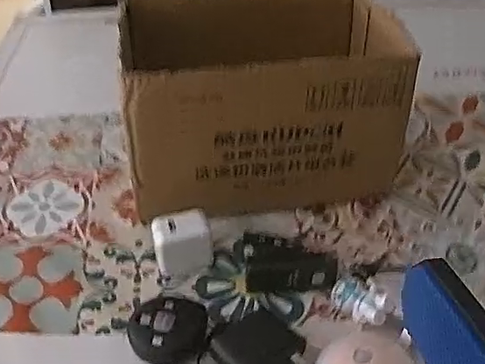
- How far away does the white charger cube sit from the point where this was shot in mm?
= 403
- How wide does the hand have to open to take the white charger cube in mm?
= 44
- Camera distance of the cardboard box at x=256, y=96 in mm?
= 391
